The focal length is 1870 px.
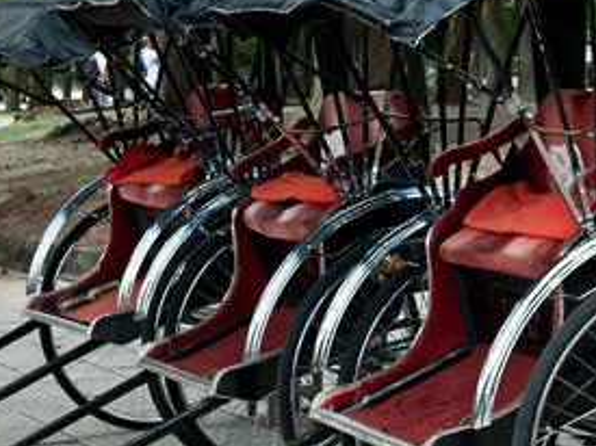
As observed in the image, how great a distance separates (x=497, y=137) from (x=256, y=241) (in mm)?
1333

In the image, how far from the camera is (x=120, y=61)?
286 inches

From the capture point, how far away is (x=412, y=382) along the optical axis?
205 inches

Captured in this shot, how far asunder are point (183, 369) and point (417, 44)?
1.91m

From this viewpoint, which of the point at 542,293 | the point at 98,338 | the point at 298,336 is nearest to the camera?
the point at 542,293

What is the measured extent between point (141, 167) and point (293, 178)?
1.19m

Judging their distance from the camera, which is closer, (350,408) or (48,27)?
(350,408)

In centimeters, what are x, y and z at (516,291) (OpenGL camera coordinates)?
(61, -19, -520)

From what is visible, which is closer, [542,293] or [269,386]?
[542,293]

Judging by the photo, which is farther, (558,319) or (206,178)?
(206,178)

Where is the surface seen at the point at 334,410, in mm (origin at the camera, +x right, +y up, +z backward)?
(100, -511, -5072)

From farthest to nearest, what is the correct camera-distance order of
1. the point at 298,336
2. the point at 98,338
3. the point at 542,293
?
1. the point at 98,338
2. the point at 298,336
3. the point at 542,293

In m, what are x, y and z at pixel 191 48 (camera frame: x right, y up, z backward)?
(-0.41, 0.67, -7.17)

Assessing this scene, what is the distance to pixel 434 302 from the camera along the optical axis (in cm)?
528

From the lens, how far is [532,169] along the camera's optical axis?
5507 mm

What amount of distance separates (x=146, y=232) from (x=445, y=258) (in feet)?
6.34

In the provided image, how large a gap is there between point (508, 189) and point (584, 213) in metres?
0.51

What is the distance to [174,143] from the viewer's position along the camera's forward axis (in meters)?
7.60

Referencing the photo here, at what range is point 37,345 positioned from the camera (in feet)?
31.8

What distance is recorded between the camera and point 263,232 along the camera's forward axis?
6.28 m

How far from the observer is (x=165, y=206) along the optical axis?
23.3ft

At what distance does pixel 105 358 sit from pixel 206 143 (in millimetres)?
2122

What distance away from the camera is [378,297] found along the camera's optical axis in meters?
5.50
